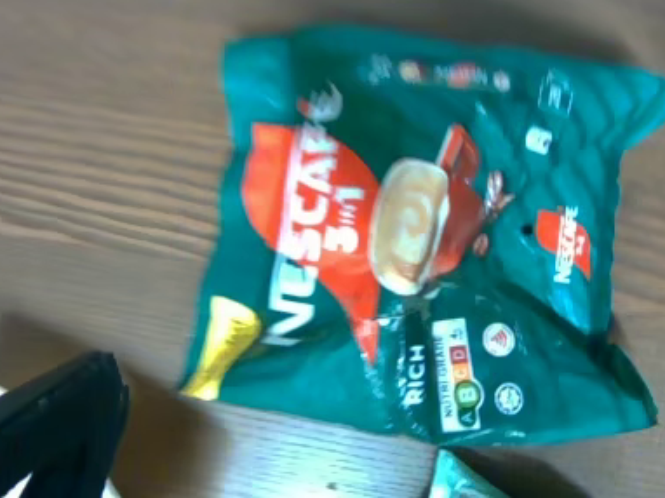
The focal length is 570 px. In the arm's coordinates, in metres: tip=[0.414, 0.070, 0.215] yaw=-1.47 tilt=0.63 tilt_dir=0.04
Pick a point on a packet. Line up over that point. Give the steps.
Packet: at (404, 307)
Going straight down, the gripper lands at: (376, 322)
Gap right in the image: about 0.012 m
Gap up in the image: about 0.007 m
Image right, in the arm's axes = (cos(yaw), sin(yaw)) = (cos(-1.47), sin(-1.47)) = (0.101, -0.995)
Image up, in the arm's axes = (-sin(yaw), cos(yaw)) = (0.995, 0.101)
Move = gap right * image right + gap up * image up = 0.012 * (0.101, -0.995) + 0.007 * (0.995, 0.101) = (0.008, -0.011) m
New position = tip + move = (0.414, 0.070) + (0.008, -0.011) = (0.422, 0.059) m
Length of the move = sqrt(0.008^2 + (-0.011)^2) = 0.014 m
Lined up to begin with (within 0.02 m)? 0.014 < 0.02, so yes
